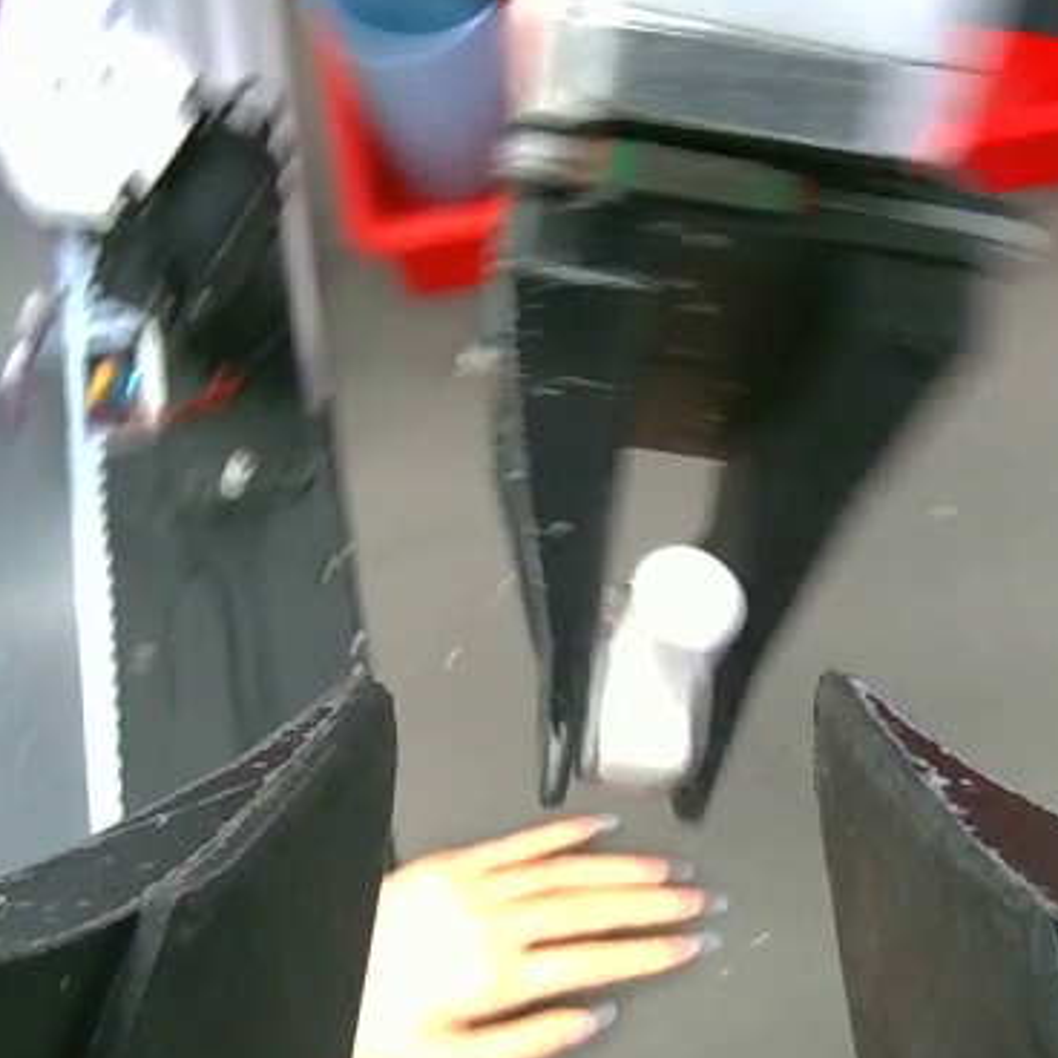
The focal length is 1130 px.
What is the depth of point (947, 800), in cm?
10.1
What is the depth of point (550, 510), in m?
0.189
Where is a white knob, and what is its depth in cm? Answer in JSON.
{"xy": [682, 616], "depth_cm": 17.2}
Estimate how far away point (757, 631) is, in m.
0.204
